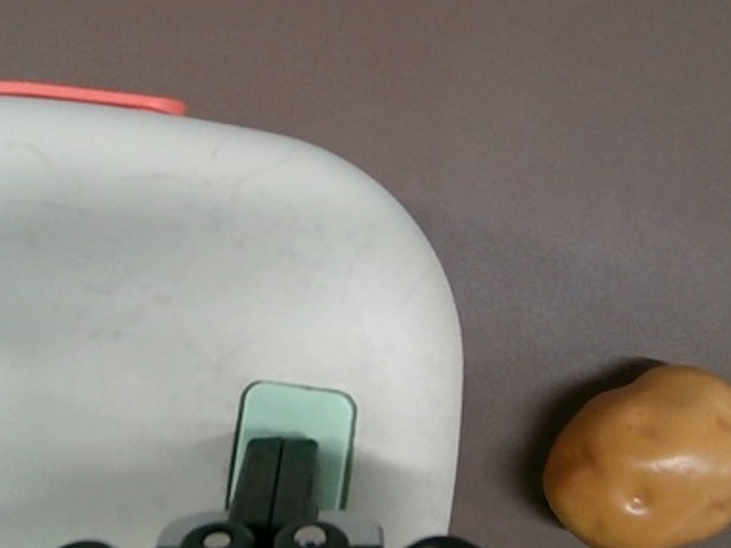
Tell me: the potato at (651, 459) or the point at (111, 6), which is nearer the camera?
potato at (651, 459)
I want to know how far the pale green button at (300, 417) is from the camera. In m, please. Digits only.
0.161
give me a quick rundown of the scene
A large whitish object with rounded corners fills the left side, with a pale green rounded rectangle on it and a red strip along its top edge. A shiny brown potato, possibly a toy, sits to the right on a brownish-grey surface. Black gripper fingers come in from the bottom.
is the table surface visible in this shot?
Yes, the brownish-grey surface is visible.
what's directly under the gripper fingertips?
The gripper fingertips are over a pale green rounded rectangular piece on the whitish object.
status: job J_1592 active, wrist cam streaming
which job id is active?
J_1592
